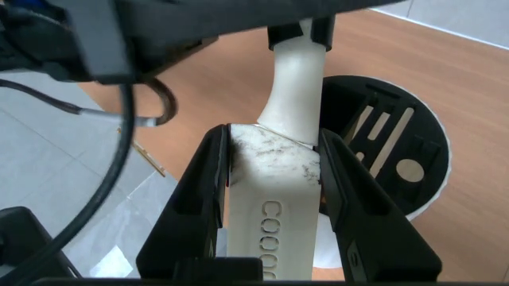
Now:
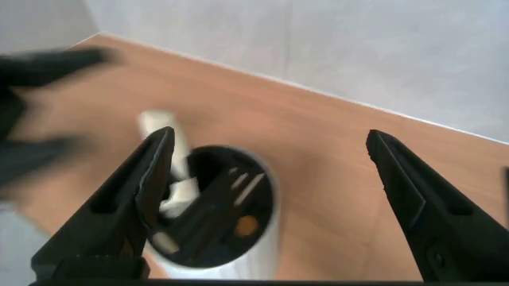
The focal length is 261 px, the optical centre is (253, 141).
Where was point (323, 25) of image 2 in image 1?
out of view
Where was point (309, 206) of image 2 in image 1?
hidden
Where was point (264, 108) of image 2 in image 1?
[379, 45]
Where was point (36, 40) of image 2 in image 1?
out of view
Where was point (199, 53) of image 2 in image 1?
out of view
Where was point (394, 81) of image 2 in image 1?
out of view
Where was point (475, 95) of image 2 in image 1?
out of view
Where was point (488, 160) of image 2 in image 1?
out of view
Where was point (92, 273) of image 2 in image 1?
on the gripper
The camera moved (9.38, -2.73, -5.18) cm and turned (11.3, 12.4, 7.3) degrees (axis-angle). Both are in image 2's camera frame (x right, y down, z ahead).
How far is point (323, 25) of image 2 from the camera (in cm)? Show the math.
In image 1: out of view, so can't triangulate
Depth ≈ 57.8 cm
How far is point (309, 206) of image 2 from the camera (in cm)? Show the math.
In image 1: hidden, so can't triangulate
Depth ≈ 48.9 cm
